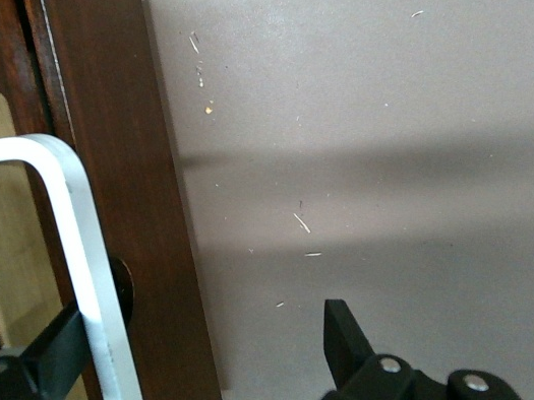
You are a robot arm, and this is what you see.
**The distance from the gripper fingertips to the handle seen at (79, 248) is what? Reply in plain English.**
2.5 inches from the fingertips.

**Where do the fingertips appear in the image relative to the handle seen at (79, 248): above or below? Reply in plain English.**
The fingertips appear below the handle seen at (79, 248) in the image.

